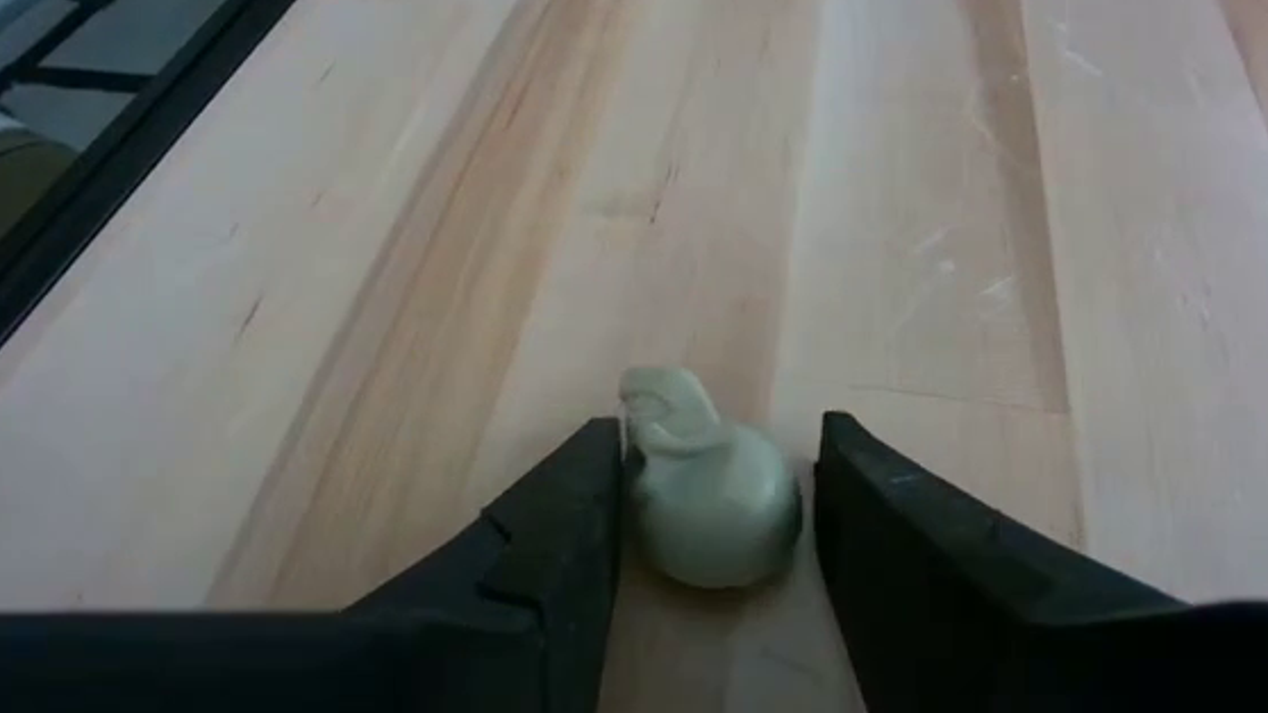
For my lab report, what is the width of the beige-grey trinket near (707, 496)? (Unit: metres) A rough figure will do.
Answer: It measures about 0.02 metres.
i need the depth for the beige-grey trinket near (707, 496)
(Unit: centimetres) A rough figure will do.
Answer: Its depth is about 10 centimetres.
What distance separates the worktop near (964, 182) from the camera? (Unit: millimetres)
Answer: Its depth is about 143 millimetres.
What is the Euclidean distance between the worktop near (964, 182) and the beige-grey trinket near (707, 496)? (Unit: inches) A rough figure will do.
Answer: Roughly 3 inches.
